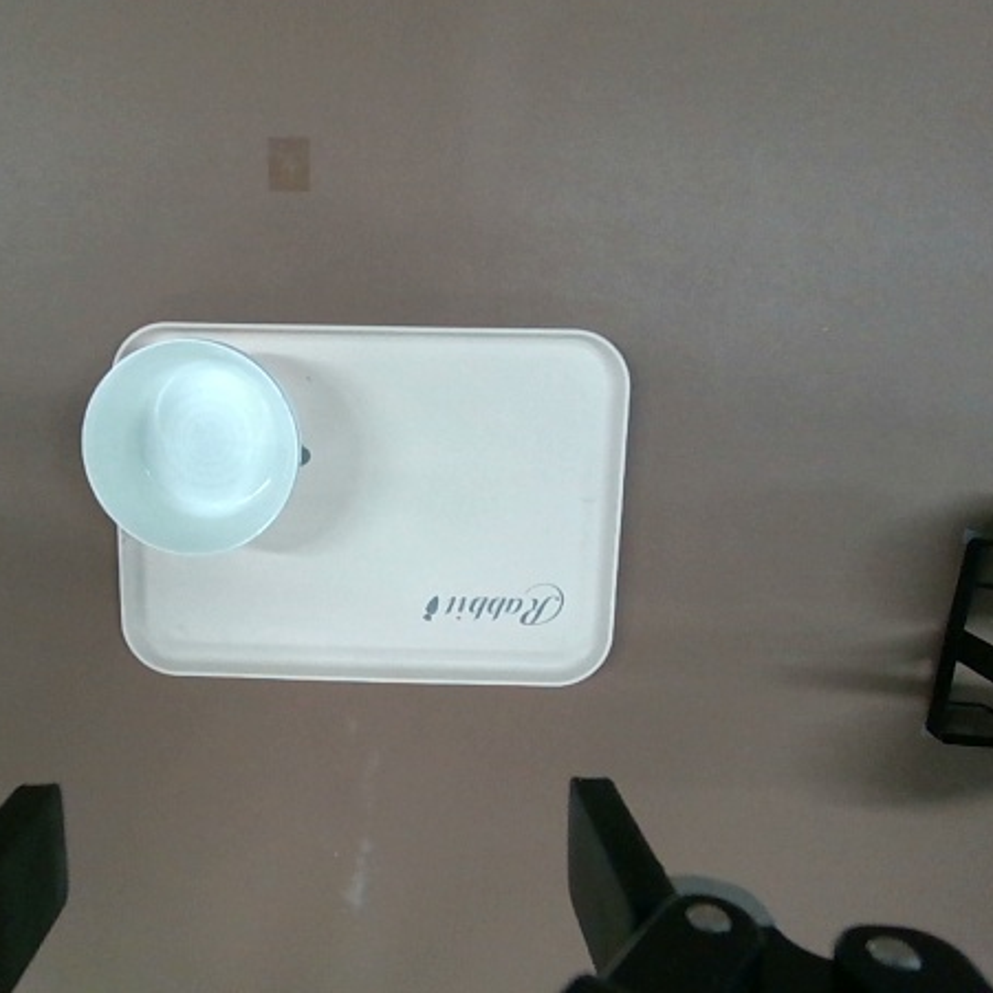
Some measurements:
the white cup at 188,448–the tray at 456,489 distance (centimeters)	16
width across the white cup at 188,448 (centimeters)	12
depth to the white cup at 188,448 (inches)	20
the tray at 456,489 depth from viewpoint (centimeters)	52
